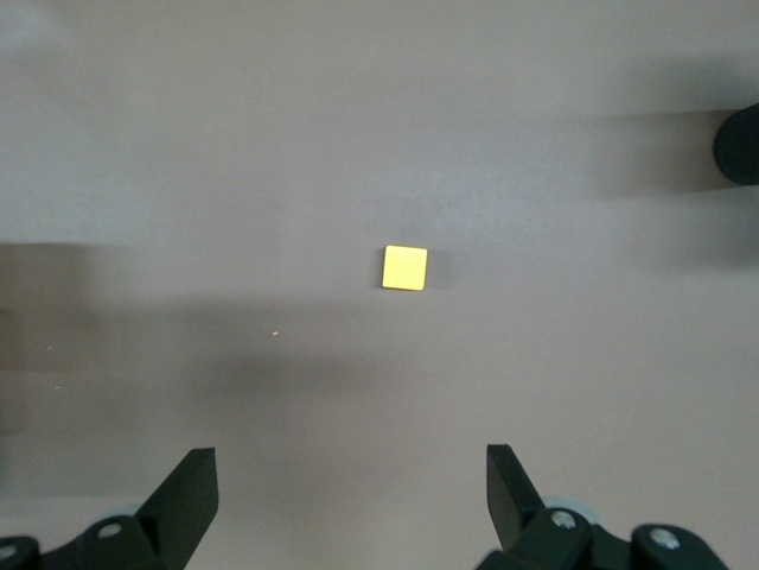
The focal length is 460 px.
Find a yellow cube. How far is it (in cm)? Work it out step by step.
Location: (404, 272)
Edges: (403, 289), (406, 248)
Size in pixels = √((406 − 403)² + (289 − 248)²) = 41 px
Actual size ≈ 5.0 cm
Distance = focal length × actual size ÷ size in pixels = 460 × 5.0 ÷ 41 = 56.1 cm
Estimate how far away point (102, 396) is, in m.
0.624
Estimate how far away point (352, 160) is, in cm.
58.3
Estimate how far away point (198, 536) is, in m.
0.134
